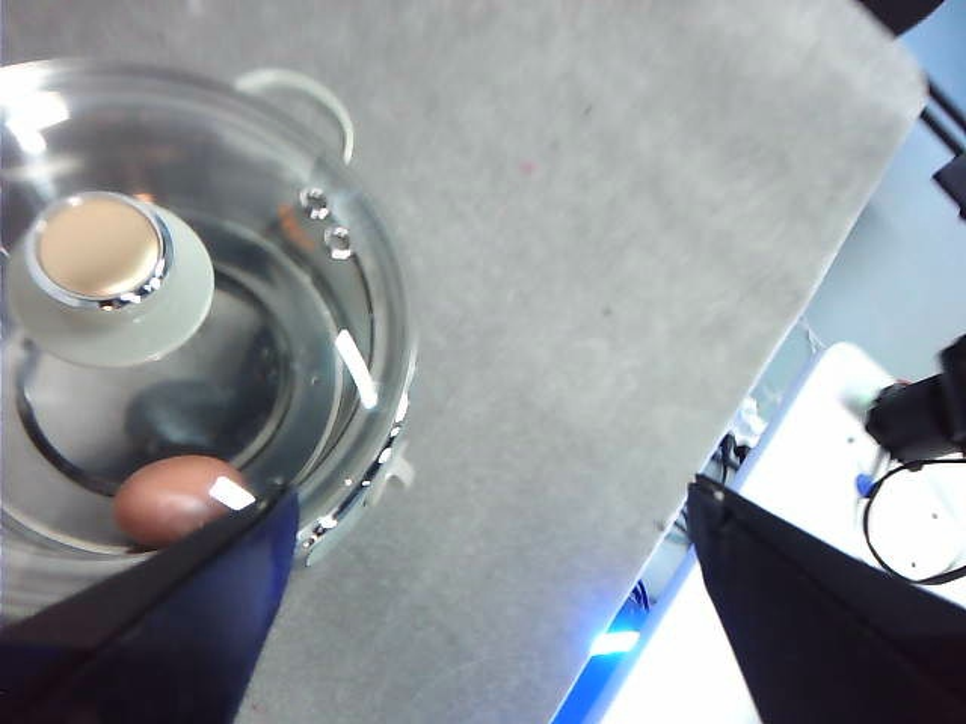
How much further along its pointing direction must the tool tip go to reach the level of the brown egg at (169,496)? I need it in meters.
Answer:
0.168m
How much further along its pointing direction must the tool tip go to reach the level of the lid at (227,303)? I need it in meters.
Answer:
0.291m
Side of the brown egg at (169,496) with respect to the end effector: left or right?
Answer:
left
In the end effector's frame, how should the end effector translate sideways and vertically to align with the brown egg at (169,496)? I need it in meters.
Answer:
0.153m left, then 0.102m down
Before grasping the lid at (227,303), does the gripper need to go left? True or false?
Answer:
true
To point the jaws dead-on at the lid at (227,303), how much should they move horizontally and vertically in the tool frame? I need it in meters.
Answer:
0.163m left, then 0.041m down
